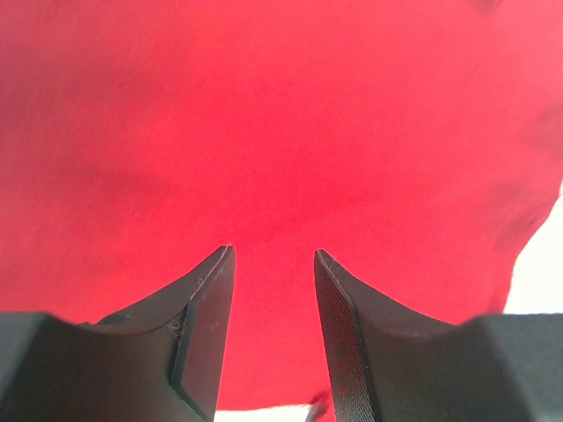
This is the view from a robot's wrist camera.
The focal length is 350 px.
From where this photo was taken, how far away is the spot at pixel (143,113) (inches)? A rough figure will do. The camera is 10 in from the spot at pixel (143,113).
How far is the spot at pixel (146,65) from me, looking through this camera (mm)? Depth: 236 mm.
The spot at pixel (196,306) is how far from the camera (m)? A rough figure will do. 0.08 m.
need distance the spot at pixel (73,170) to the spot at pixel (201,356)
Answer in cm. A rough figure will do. Straight line: 21 cm.
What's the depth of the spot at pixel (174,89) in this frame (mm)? 247 mm.
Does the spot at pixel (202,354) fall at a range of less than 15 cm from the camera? Yep
